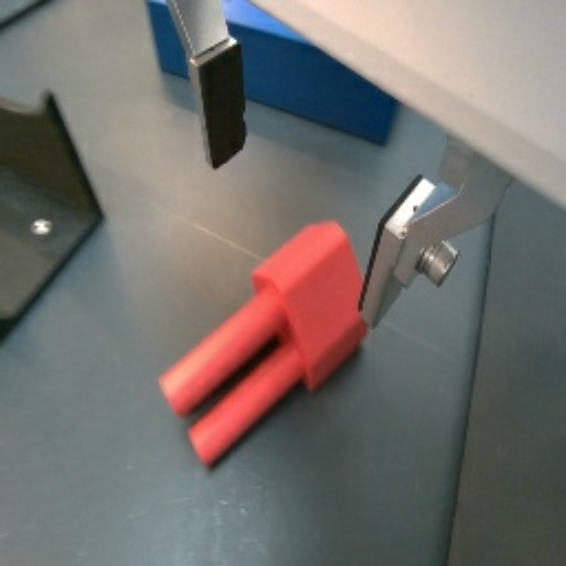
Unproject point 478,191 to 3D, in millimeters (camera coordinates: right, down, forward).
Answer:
(53, -18, 89)

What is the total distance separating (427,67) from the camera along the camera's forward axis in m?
0.066

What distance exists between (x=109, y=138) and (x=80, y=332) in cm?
14.6

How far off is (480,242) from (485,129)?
0.198 m

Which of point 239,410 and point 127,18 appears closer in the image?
point 239,410

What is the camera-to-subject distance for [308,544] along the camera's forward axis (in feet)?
0.504

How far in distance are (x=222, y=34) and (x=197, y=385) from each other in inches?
4.39

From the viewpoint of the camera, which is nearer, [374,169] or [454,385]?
[454,385]

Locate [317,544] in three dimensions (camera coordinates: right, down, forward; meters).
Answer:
(0.018, 0.088, 0.154)

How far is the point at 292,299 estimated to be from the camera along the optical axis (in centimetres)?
15.9

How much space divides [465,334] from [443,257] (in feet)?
0.372

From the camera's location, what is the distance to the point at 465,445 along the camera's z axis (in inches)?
6.48

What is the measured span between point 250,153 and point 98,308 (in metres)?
0.144

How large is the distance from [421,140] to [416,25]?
0.808 ft

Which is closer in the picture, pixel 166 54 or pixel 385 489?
pixel 385 489

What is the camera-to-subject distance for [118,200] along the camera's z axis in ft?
0.843

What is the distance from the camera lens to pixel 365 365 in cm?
19.4

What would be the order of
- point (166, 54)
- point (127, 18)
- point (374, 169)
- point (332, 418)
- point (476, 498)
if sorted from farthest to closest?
1. point (127, 18)
2. point (166, 54)
3. point (374, 169)
4. point (332, 418)
5. point (476, 498)

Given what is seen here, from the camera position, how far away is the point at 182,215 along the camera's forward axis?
248 millimetres

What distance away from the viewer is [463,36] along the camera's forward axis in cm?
6.0

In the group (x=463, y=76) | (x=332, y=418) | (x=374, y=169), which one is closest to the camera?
(x=463, y=76)

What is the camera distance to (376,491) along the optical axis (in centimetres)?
16.3

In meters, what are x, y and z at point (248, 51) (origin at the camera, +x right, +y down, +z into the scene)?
(-0.023, -0.145, 0.287)
